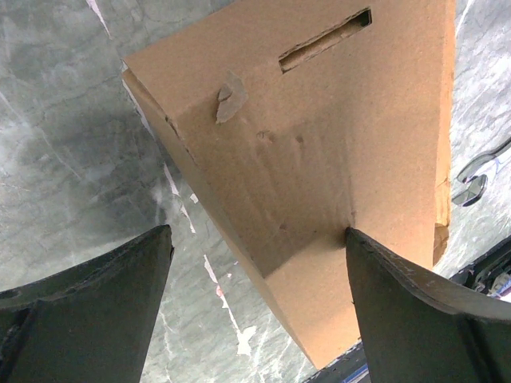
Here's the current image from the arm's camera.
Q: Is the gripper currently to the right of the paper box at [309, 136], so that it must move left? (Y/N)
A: N
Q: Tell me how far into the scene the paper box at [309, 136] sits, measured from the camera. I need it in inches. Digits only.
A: 4.2
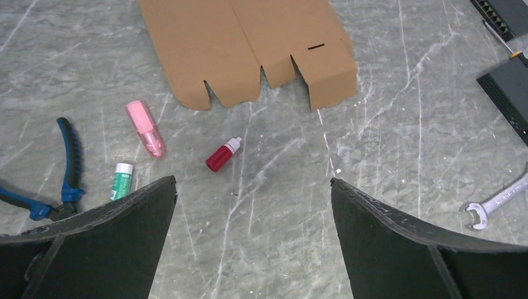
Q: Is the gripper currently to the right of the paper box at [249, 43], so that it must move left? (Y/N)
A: Y
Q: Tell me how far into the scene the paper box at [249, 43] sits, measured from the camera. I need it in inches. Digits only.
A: 16.5
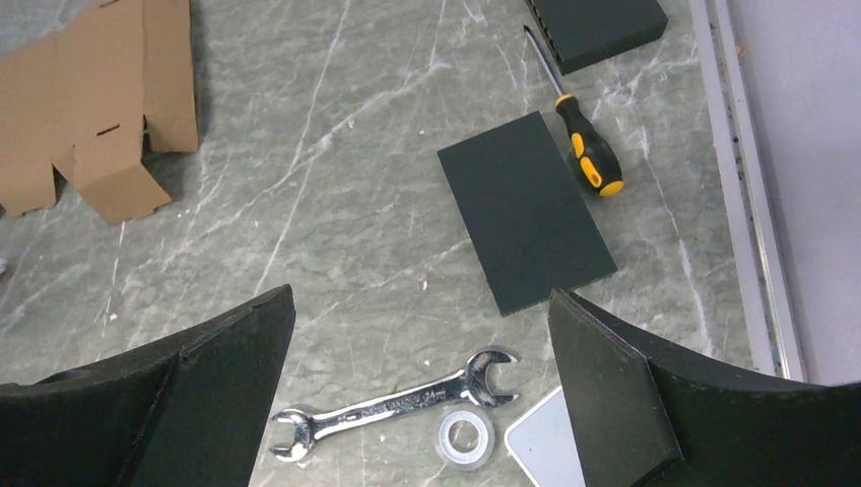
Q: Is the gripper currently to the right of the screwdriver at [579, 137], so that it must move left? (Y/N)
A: N
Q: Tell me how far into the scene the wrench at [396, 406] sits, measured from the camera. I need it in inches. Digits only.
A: 14.6
